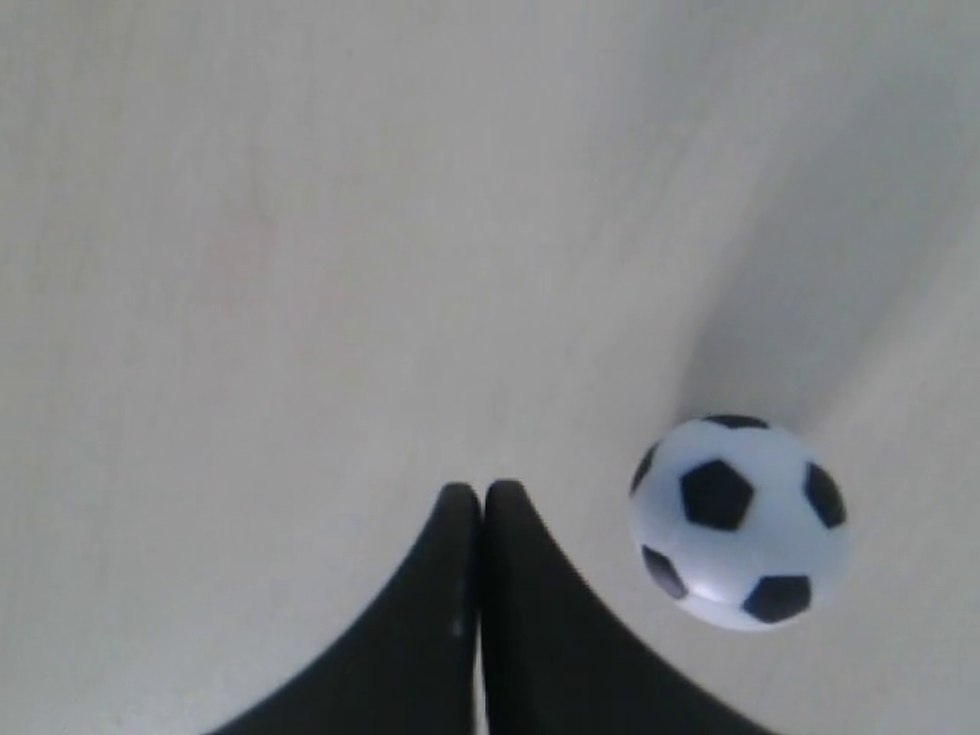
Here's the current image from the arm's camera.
Work out how far left or right the small black-and-white soccer ball @ (740, 521) is from the claw.
A) 3.8 cm right
B) 3.8 cm left

A) 3.8 cm right

Please tell me the depth of the small black-and-white soccer ball @ (740, 521) as seen from the camera.
A) 5.3 cm
B) 2.4 cm
C) 11.4 cm
D) 24.7 cm

C) 11.4 cm

